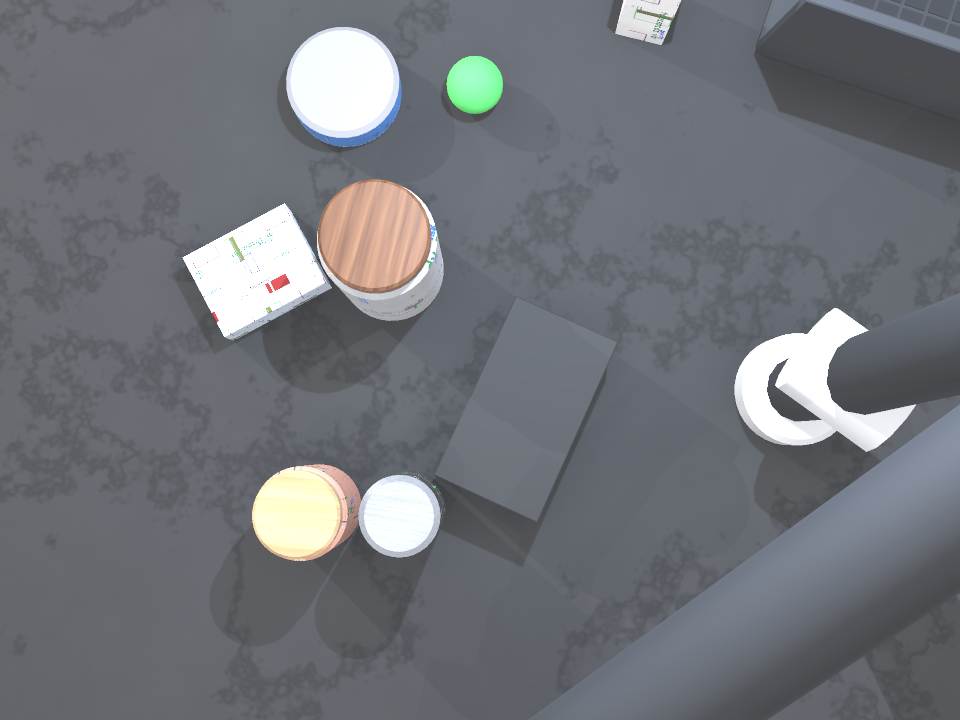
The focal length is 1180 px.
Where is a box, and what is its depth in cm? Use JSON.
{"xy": [526, 409], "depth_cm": 82.9}
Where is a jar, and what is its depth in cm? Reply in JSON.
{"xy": [306, 511], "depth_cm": 77.4}
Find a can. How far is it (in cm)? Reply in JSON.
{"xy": [402, 513], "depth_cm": 75.6}
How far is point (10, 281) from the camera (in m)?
0.903
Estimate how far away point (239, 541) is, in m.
0.888
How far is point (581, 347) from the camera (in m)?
0.832
